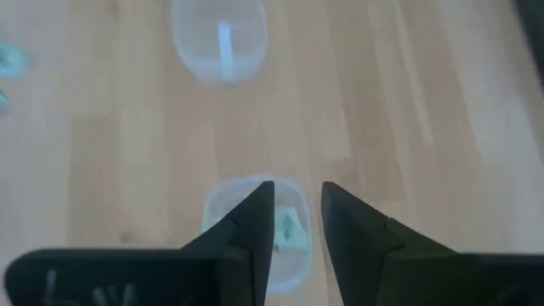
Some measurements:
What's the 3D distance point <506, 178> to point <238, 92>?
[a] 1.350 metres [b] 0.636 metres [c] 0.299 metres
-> c
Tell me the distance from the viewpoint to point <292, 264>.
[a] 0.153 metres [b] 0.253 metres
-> b
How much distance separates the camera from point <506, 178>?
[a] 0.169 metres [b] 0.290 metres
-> b
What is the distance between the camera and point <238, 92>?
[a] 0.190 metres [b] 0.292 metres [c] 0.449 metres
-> b
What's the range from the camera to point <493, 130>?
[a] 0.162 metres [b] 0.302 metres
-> b
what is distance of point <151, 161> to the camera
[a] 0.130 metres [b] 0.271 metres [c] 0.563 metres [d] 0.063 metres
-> b
